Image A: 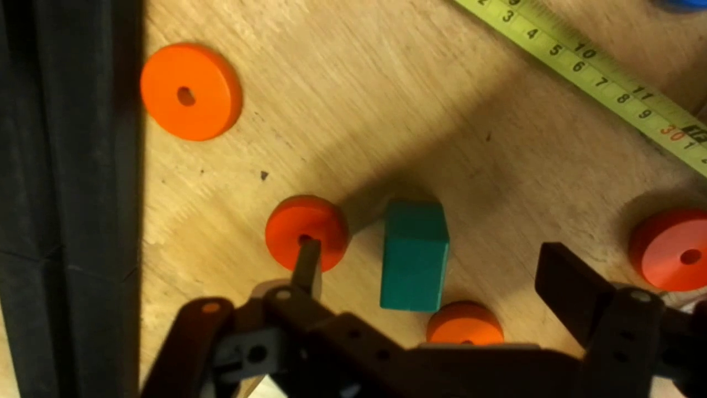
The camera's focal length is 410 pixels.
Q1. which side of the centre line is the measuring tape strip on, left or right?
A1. Right

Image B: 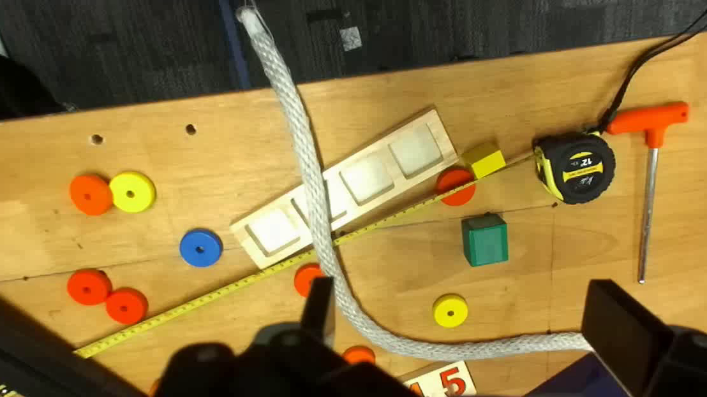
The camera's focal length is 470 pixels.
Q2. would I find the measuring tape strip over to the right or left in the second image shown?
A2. Left

